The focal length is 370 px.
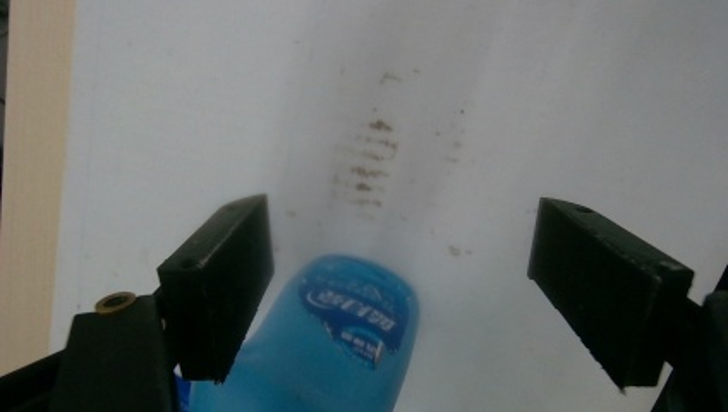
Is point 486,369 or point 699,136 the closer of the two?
point 699,136

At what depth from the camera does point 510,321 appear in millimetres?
267

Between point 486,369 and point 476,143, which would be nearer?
point 476,143

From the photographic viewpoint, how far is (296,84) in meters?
0.269

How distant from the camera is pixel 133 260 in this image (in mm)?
327

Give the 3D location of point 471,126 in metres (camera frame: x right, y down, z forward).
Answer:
(0.072, -0.054, 0.250)

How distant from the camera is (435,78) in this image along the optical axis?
9.81 inches

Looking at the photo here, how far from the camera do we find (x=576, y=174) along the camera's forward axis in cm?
24.2

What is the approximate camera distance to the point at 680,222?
235 millimetres

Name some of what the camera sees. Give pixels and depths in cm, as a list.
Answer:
- bottle (344, 344): 17.7 cm

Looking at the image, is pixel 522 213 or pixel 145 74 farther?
pixel 145 74

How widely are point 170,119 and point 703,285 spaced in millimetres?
395

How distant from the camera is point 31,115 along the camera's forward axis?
1.055 feet

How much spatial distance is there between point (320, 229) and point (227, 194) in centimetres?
8.1

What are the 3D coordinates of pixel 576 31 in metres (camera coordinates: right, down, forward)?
(0.130, -0.108, 0.228)

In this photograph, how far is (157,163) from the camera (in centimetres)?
30.4

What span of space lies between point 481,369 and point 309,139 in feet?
0.701

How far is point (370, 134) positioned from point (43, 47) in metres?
0.285
